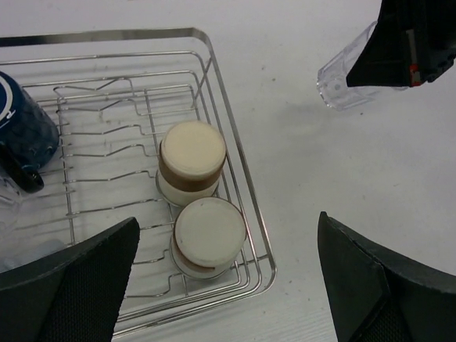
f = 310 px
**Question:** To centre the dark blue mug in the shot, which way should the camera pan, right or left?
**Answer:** Left.

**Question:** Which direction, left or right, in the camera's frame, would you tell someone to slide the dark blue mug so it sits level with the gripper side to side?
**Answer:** Right.

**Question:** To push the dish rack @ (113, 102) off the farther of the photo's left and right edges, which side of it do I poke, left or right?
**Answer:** Left.

